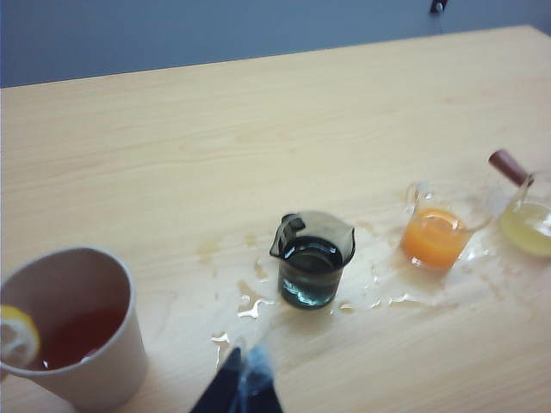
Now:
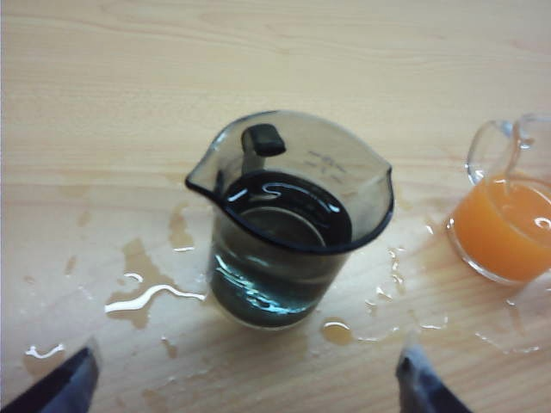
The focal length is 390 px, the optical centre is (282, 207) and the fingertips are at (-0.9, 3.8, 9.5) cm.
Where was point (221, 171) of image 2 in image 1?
[280, 243]
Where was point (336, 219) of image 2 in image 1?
[334, 254]
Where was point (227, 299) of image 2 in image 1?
[291, 301]
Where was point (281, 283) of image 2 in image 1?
[314, 288]
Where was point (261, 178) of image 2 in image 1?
[297, 241]
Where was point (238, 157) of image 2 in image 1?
[285, 234]
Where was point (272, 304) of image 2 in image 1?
[312, 299]
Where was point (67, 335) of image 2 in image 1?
[225, 328]
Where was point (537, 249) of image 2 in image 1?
[444, 249]
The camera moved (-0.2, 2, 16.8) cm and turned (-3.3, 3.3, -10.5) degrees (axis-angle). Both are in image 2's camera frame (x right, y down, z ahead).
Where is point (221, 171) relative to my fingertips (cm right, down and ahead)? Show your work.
In image 1: (280, 243)
Lens distortion: small
Corrected for the turn = (280, 243) rotated by (3.3, -3.3, 10.5) degrees = (253, 218)
Parallax in y = 218 - 171 = 47 px
Pixels from centre = 218 - 207 = 11 px
Depth = (focal length * move down - pixels from centre * move ahead) / parallax = (390 * 2 - 11 * 16.8) / 47 = (780 - 184.8) / 47 = 595.2 / 47 = 12.7 cm
Right of the camera = (x - centre x) * depth / focal length = (221 - 282) * 12.7 / 390 = -2.0 cm
Down from the camera = (y - centre y) * depth / focal length = (171 - 207) * 12.7 / 390 = -1.2 cm
From the fingertips = (right, down, depth) - fingertips = (-2.0, -1.2, 12.7) - (-0.9, 3.8, 9.5) = (-1.1, -5.0, 3.2) cm
If I closed now, would that point be between the fingertips? no
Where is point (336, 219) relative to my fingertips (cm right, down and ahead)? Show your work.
In image 1: (334, 254)
Lens distortion: small
Corrected for the turn = (334, 254) rotated by (3.3, -3.3, 10.5) degrees = (304, 238)
Parallax in x = 304 - 336 = -32 px
Pixels from centre = 304 - 282 = 22 px
Depth = (focal length * move right - pixels from centre * move ahead) / parallax = (390 * (-0.2) - 22 * 16.8) / (-32) = (-78 - 369.6) / (-32) = -447.6 / (-32) = 14.0 cm
Right of the camera = (x - centre x) * depth / focal length = (336 - 282) * 14.0 / 390 = 1.9 cm
Down from the camera = (y - centre y) * depth / focal length = (219 - 207) * 14.0 / 390 = 0.4 cm
From the fingertips = (right, down, depth) - fingertips = (1.9, 0.4, 14.0) - (-0.9, 3.8, 9.5) = (2.8, -3.4, 4.5) cm
If I closed now, would that point be between the fingertips? no
